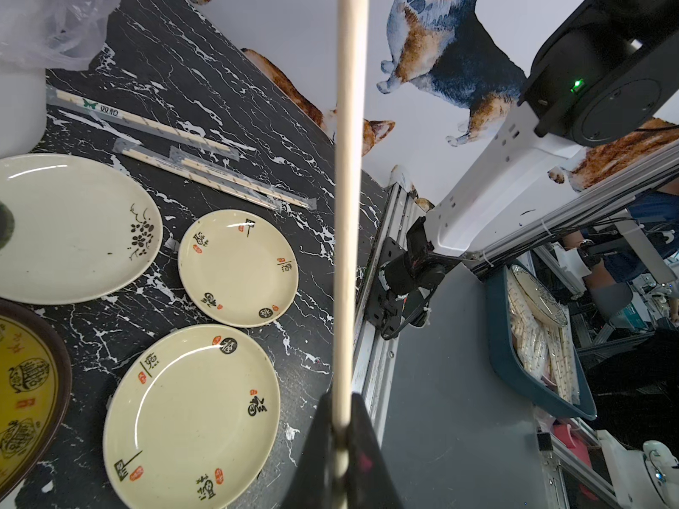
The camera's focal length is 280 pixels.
> Who's farther from the camera here, the spot at (521, 460) or the spot at (612, 488)?
spot at (612, 488)
> I need the actual distance from the spot at (526, 123) to the spot at (220, 286), not the on-screen one. (Unit: inches) Roughly is fine. Leave out the unit.
14
> The spot at (612, 488) from the spot at (256, 275), distance? (Unit: inches) Roughly is fine. Leave out the unit.
36
> Judging from the image, how far is the spot at (521, 460) from the spot at (662, 377)? (Unit: inches) Roughly is fine. Leave out the unit.
83
> How far does the camera sit from the spot at (595, 42)? (Unit: inches) Roughly is fine. Leave out the unit.
8
> What is the distance between the camera and the spot at (662, 377)? (Unit: inches) Roughly is fine. Leave out the unit.
70
> Is the gap between the camera and the spot at (220, 286) smaller than 30 inches?
yes
